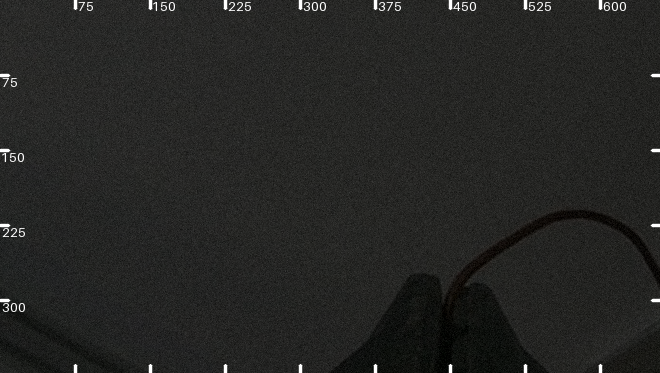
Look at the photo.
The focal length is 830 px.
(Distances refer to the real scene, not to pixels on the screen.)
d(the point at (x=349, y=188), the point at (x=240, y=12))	14 cm
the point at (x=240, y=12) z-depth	50 cm
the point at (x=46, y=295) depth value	60 cm
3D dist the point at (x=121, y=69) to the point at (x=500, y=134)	24 cm
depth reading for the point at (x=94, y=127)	54 cm
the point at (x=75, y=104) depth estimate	53 cm
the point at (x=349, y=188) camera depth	56 cm
